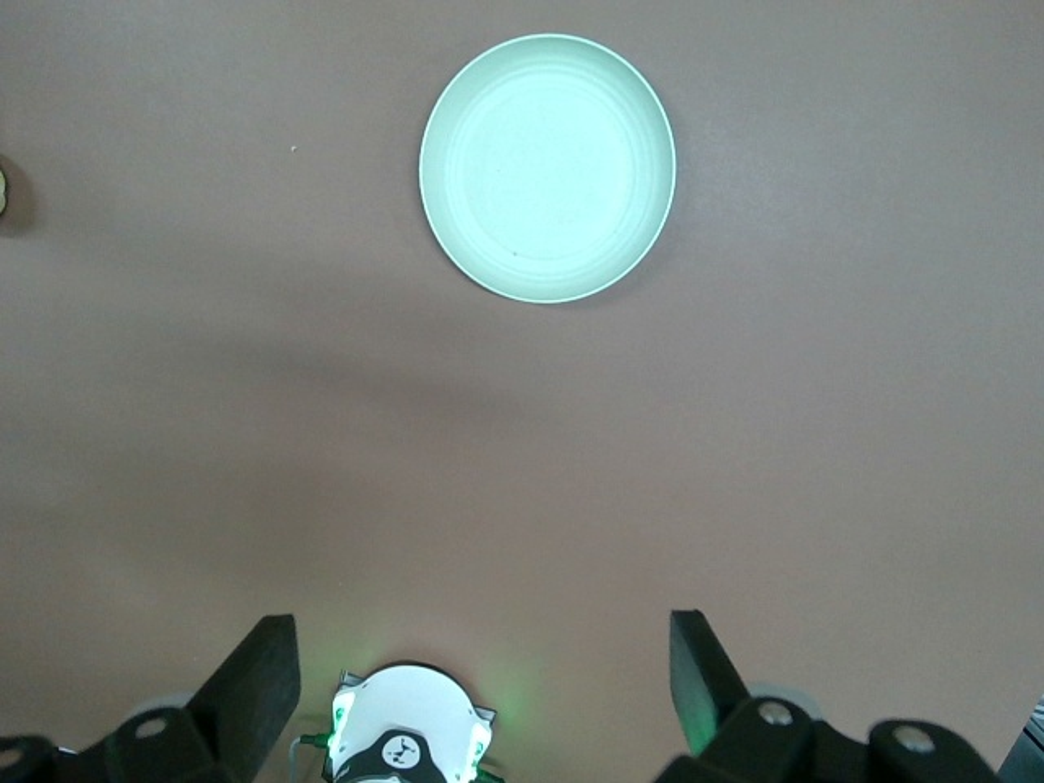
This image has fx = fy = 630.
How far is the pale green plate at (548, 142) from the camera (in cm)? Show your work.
Actual size ≈ 22.9 cm
Edges: (547, 35), (547, 302)
Size in pixels = 302 − 35 = 267 px
Distance from the camera = focal length × actual size / size in pixels = 630 × 22.9 / 267 = 54.0 cm
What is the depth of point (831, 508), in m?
0.646
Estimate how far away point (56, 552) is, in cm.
69.8
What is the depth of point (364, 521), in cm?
67.2
